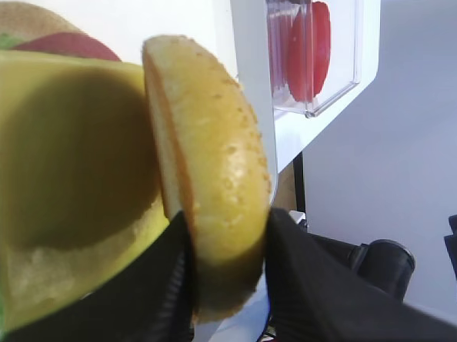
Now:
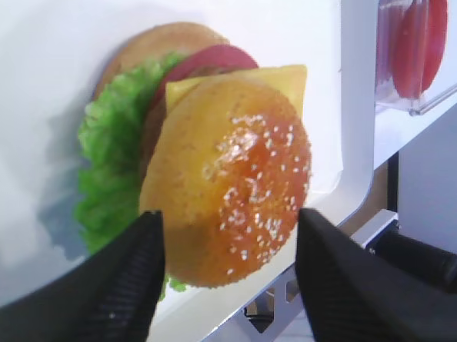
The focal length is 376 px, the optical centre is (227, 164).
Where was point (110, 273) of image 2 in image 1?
on the gripper
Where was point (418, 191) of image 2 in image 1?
[321, 190]
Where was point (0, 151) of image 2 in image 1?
out of view
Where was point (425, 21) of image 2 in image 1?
[311, 28]
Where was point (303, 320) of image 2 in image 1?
[227, 330]
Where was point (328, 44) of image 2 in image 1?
[223, 51]
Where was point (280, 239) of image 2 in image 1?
hidden
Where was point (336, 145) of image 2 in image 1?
hidden
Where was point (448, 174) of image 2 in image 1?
[345, 172]
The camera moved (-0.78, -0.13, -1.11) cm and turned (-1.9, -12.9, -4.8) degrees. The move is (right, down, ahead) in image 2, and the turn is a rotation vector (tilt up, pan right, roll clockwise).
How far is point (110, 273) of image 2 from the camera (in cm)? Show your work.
Same point in image 1: it moves with the camera, so can't triangulate
Depth by eye ~ 7.8 cm
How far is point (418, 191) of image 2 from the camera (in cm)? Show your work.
Same point in image 1: (321, 190)
Lens distortion: small
With the camera's turn undone = (321, 190) rotated by (1.9, 12.9, 4.8) degrees = (415, 191)
Shift in x = 415 - 418 = -3 px, too small to triangulate
Depth by eye ~ 240.2 cm
